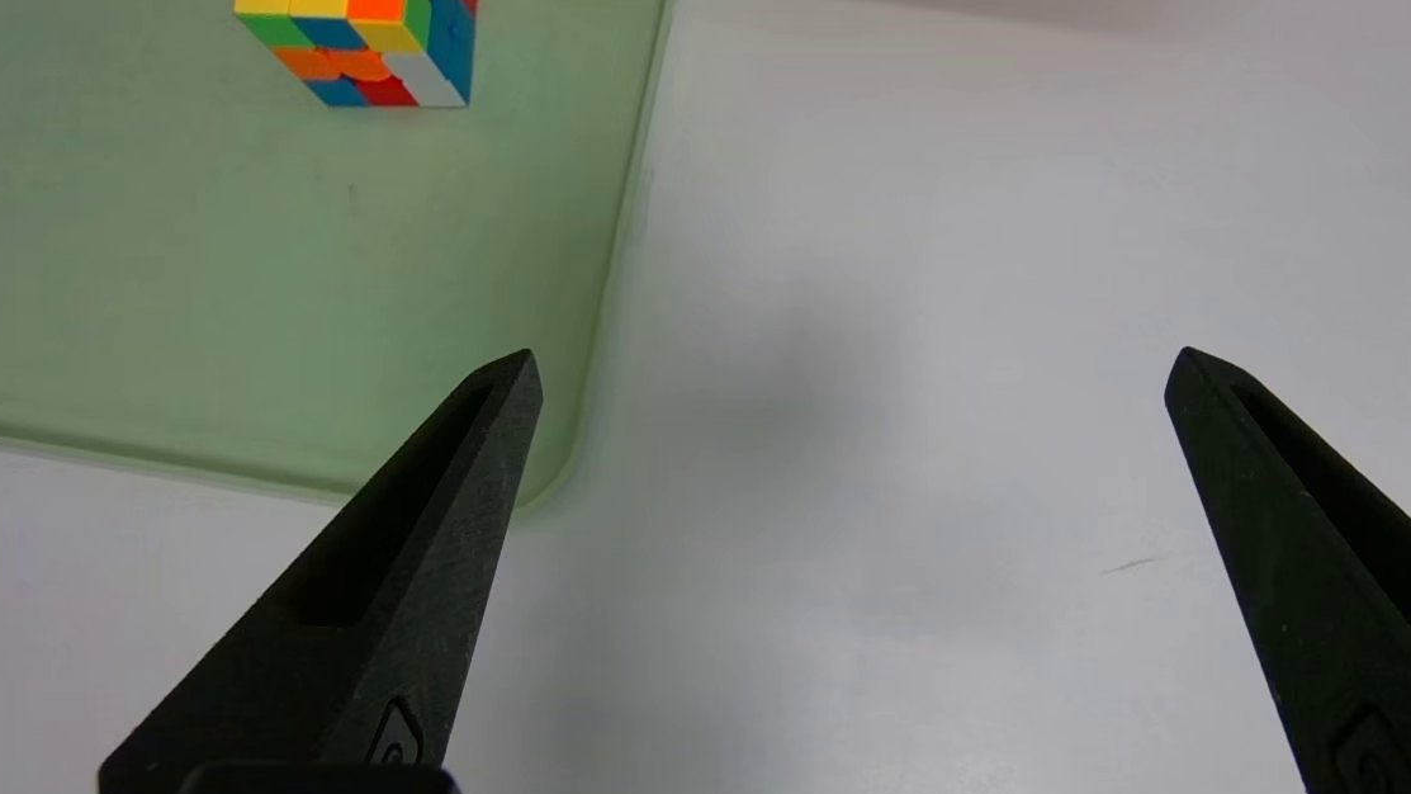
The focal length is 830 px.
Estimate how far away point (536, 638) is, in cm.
28.5
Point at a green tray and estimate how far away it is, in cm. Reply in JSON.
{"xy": [257, 258], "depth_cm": 30.6}
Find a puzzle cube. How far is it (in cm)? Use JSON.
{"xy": [359, 14], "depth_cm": 26.1}
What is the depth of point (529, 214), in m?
0.310
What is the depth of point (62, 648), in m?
0.282
